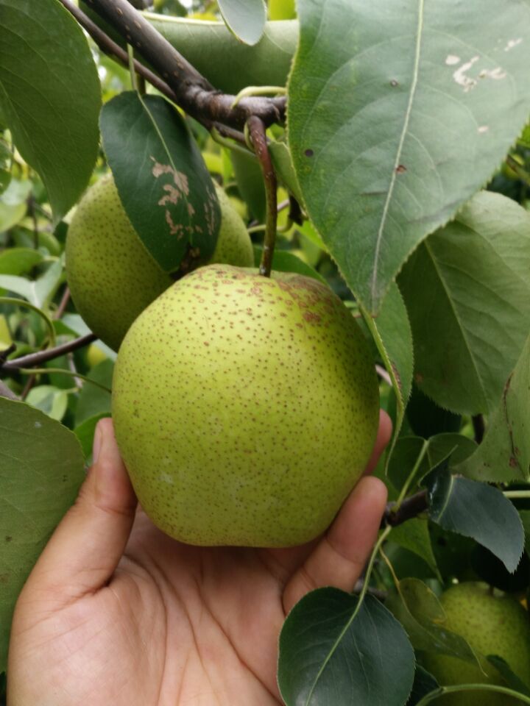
<question>How far would I have to move to get from the pear at pixel (244, 408) to the green leaf at pixel (161, 178) in a straight line? Tell me briefly.</question>
<answer>3.9 inches</answer>
<question>How wide is the pear at pixel (244, 408), for grasping purposes? Tell me briefly.</question>
<answer>Around 3.5 inches, I'd say.</answer>
<question>which is deeper the pear at pixel (244, 408) or the green leaf at pixel (161, 178)
Answer in a sentence.</question>
<answer>The green leaf sits farther back.</answer>
